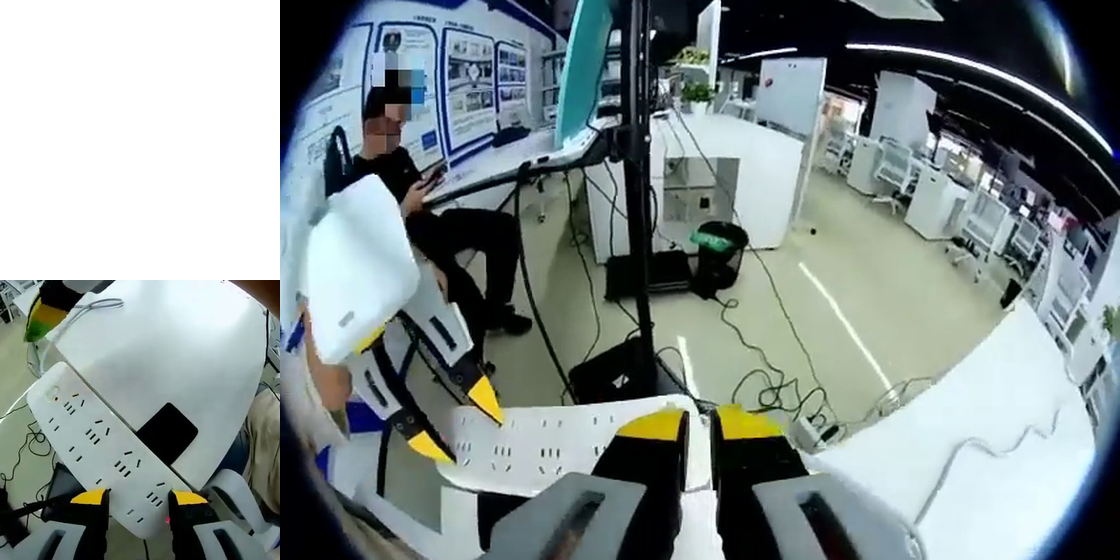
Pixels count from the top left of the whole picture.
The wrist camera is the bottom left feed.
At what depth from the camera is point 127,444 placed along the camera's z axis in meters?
0.132

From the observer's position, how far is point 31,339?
8.7 centimetres

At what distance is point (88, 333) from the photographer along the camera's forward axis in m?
0.197

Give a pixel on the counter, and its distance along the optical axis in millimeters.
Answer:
(181, 349), 198 millimeters

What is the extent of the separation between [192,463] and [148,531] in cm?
8.6

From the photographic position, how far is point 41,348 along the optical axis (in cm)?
104.3

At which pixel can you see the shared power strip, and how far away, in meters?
(106, 455), 0.128 meters

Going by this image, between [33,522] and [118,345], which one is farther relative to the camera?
[33,522]

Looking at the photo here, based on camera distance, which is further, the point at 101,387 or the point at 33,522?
the point at 33,522

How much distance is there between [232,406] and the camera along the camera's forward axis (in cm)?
17.4

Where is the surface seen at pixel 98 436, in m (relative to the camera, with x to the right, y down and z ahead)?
(-0.039, 0.016, 0.133)

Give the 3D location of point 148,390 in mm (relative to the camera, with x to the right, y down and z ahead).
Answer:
(10, -35, 167)

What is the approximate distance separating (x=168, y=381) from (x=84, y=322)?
0.636ft

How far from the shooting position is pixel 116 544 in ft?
2.242

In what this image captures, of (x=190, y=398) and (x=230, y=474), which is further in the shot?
(x=230, y=474)

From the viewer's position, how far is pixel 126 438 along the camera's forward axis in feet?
0.438

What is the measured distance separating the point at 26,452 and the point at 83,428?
40.91 inches

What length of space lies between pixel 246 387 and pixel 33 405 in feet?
1.043

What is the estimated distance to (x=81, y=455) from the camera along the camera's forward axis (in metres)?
0.128
